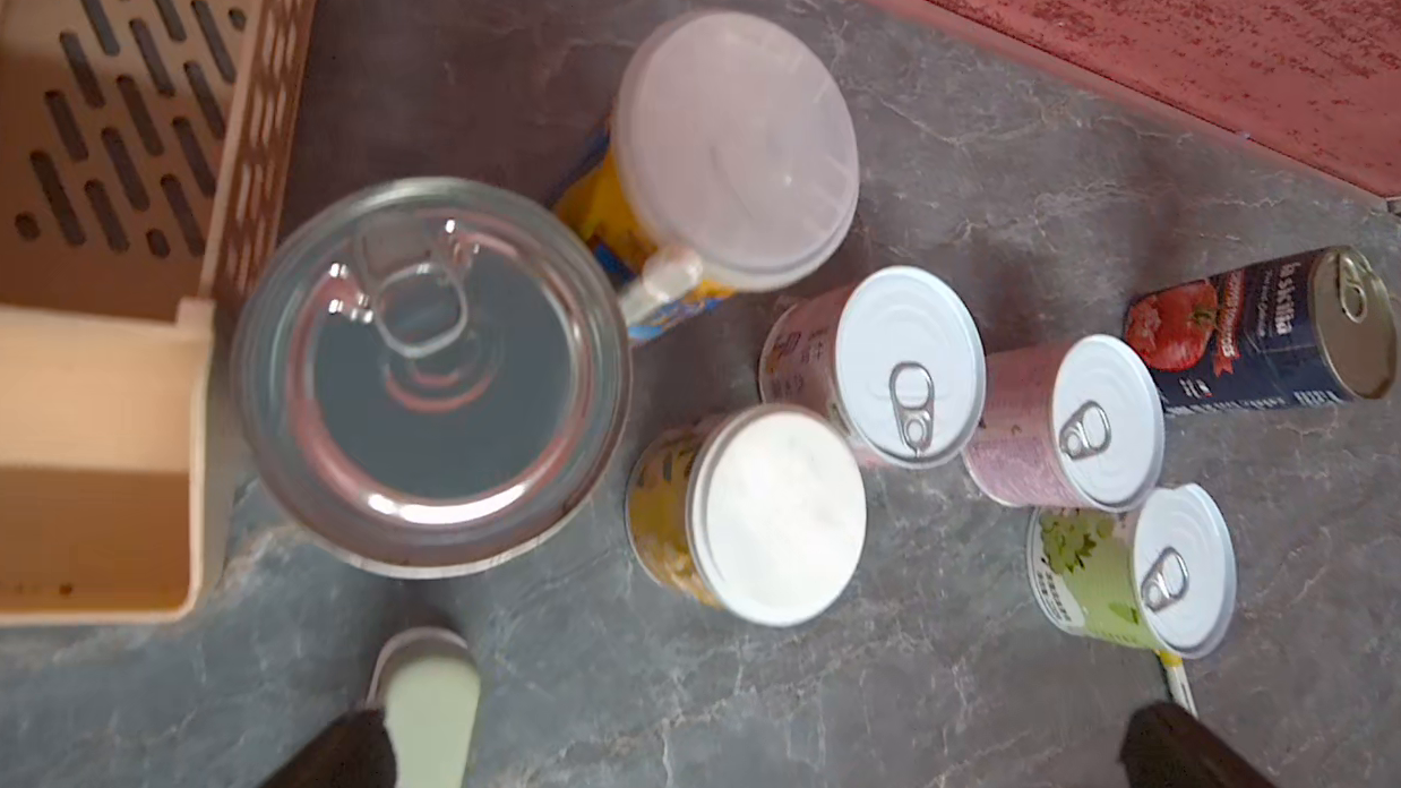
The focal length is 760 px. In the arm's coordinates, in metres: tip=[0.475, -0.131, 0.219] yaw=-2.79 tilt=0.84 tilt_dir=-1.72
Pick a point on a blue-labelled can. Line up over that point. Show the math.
Blue-labelled can: at (435, 371)
Where the gripper would land: (487, 595)
Error right in the picture ≈ -0.032 m
Error up in the picture ≈ 0.057 m
Picture right, in the arm's axes = (cos(yaw), sin(yaw)) = (cos(-2.79), sin(-2.79)) = (-0.939, -0.344)
Picture up, in the arm's axes = (-sin(yaw), cos(yaw)) = (0.344, -0.939)
Move = error right × picture right + error up × picture up = -0.032 × (-0.939, -0.344) + 0.057 × (0.344, -0.939) = (0.050, -0.043) m
New position = tip + move = (0.475, -0.131) + (0.050, -0.043) = (0.525, -0.174) m
Distance to move = √(0.050² + (-0.043)²) = 0.066 m
Lined up before moving (within 0.02 m)? 0.066 ≥ 0.02, so no
